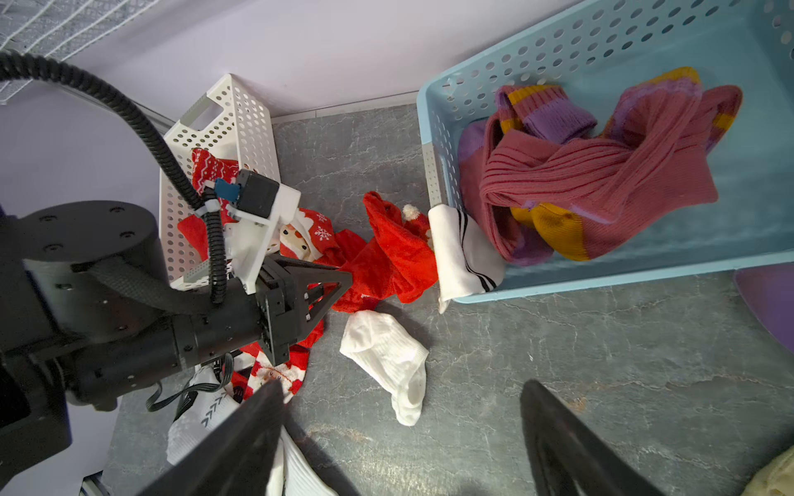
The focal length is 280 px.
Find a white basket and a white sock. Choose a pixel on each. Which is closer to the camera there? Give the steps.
White basket: pixel (238, 137), depth ≈ 41.7 cm
White sock: pixel (379, 345), depth ≈ 31.4 cm
Depths: 31.4 < 41.7
Closer: white sock
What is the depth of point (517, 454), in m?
0.258
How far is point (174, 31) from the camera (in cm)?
37.5
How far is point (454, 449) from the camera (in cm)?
28.2
